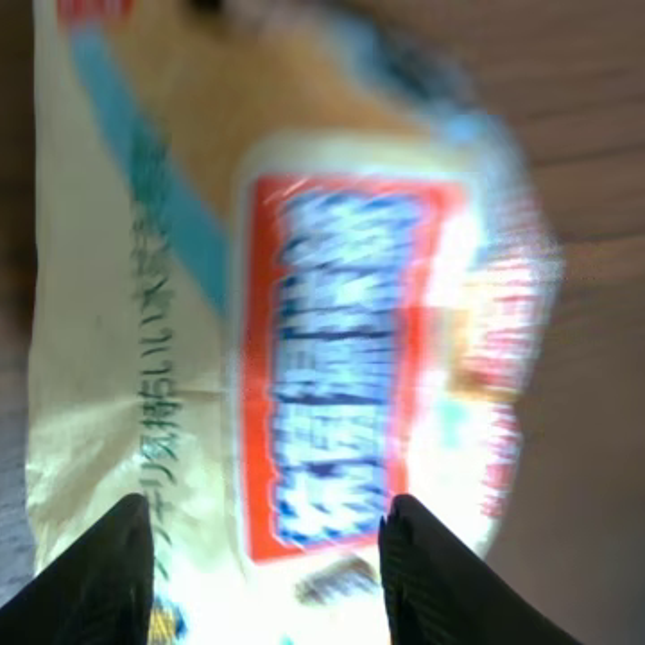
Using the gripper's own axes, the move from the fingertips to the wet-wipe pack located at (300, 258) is 0.009 metres to the right, 0.031 metres up and 0.045 metres forward.
